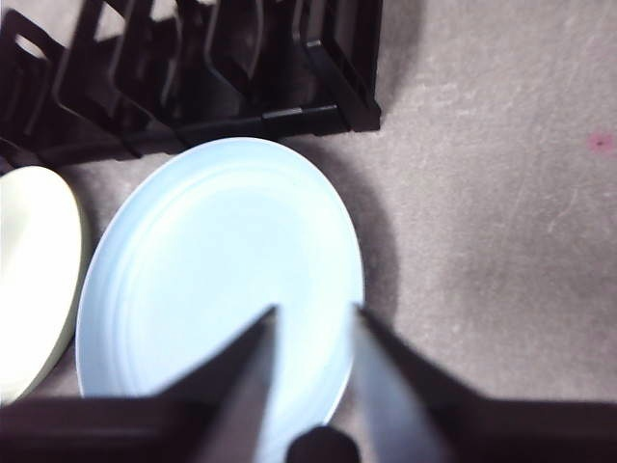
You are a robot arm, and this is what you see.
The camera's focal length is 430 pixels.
- What lateral correction lines the TCP up with the blue plate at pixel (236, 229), in m? Reply in plain English.
- The left/right displacement of the blue plate relative to the tool tip is 0.051 m left.
- How far is the blue plate from where the picture was taken, in m? Reply in plain English.
- Measured from the camera, the blue plate is 0.284 m away.
